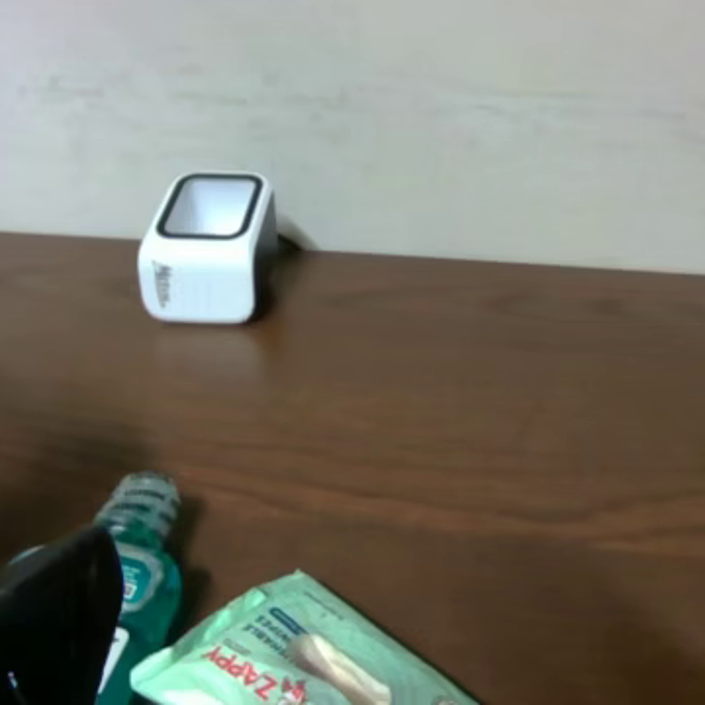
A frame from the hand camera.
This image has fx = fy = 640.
- To come at the Listerine bottle near (136, 516) from its side facing the gripper, should you approach it from its left or right, in the camera's view?
1. right
2. left
- 1
- If you swept your gaze across the photo from one side edge to the other, which edge, right or left, should you start from to reach the Listerine bottle near (136, 516) as early as possible?
1. left
2. right
- 1
- To nudge the pale green pack near (228, 666) with the gripper, which way should the gripper head, left or right, from the camera's view?
1. right
2. left
- 2
